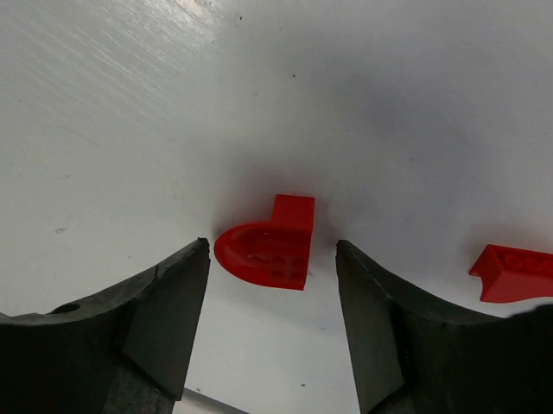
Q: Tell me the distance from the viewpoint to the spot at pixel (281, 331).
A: 19.7 cm
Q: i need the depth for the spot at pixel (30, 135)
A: 13.1 cm
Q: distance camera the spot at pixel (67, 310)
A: 7.5 cm
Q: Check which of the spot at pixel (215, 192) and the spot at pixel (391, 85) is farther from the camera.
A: The spot at pixel (215, 192)
